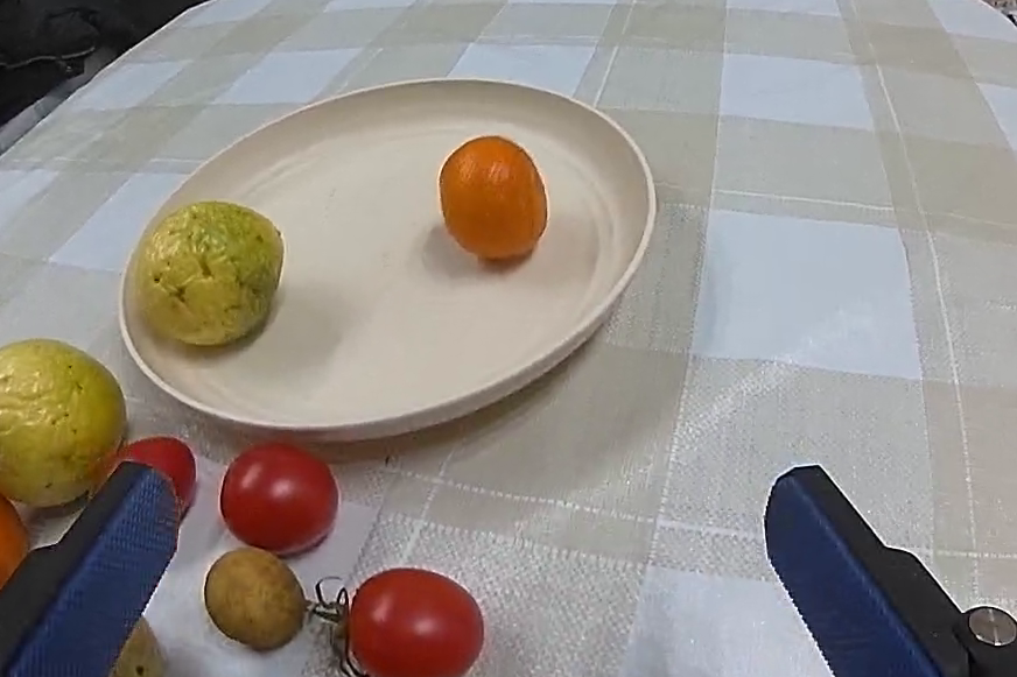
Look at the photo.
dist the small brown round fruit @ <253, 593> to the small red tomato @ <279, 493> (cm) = 2.9
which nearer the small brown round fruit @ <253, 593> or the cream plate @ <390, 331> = small brown round fruit
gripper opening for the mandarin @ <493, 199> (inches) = 1.5
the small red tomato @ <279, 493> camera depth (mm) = 177
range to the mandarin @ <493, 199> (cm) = 24.7
